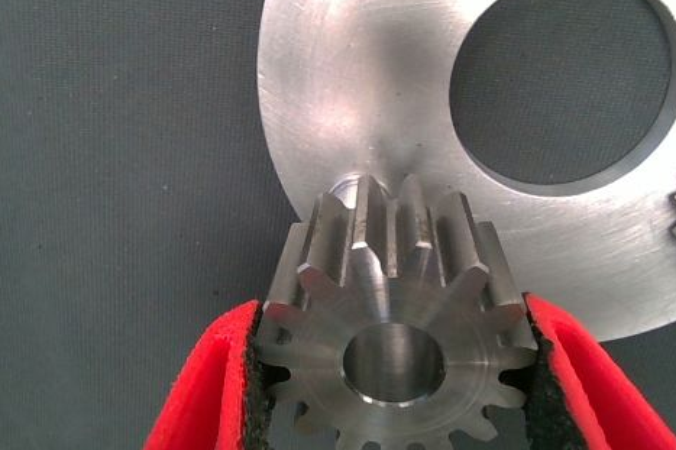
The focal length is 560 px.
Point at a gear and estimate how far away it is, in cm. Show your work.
Pixel: (395, 317)
Endpoints: (271, 286), (535, 358)
Size in the image = √((535 − 271)² + (358 − 286)²) = 274 px
True size ≈ 4.0 cm
Depth = focal length × true size ÷ size in the image = 560 × 4.0 ÷ 274 = 8.2 cm
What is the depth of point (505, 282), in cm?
8.2
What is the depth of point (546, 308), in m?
0.09
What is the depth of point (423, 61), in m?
0.12
